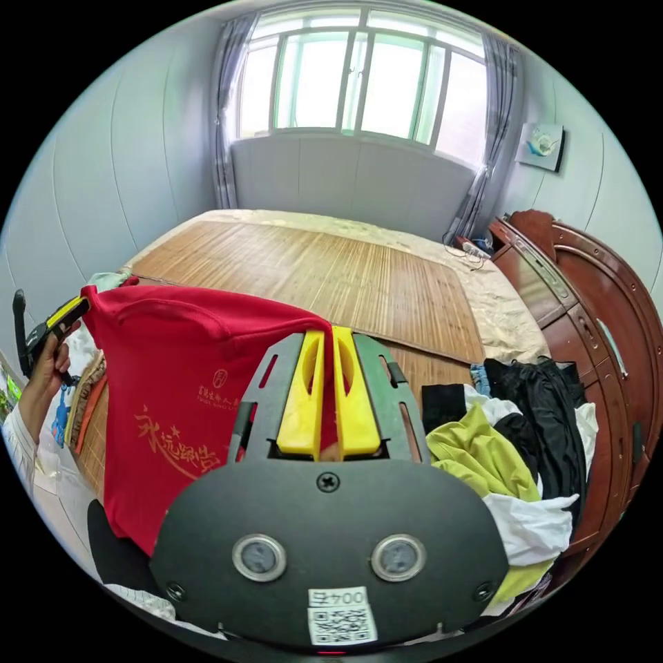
**Question:** Could you estimate how far the spot at (444, 342) is from the camera (centimetres)?
**Answer:** 59.0

**Question:** Looking at this photo, what's the depth of the spot at (472, 195) (centimetres)?
**Answer:** 122.1

**Question:** How far is the spot at (219, 241) from me, looking through this camera (centimetres)?
**Answer:** 89.4

**Question:** Which lies at the greater depth: the spot at (245, 246) or the spot at (460, 246)?
**Answer:** spot at (460, 246)

**Question:** which of the spot at (496, 343) and the spot at (181, 265) does the camera see from farther away
**Answer:** spot at (181, 265)

**Question:** how far is the spot at (472, 195) from the spot at (181, 265) in real life
Give it in centimetres.
**Answer:** 229.7

**Question:** how far between the spot at (219, 241) and the spot at (245, 246)
Give it in centimetres.
**Answer:** 20.5

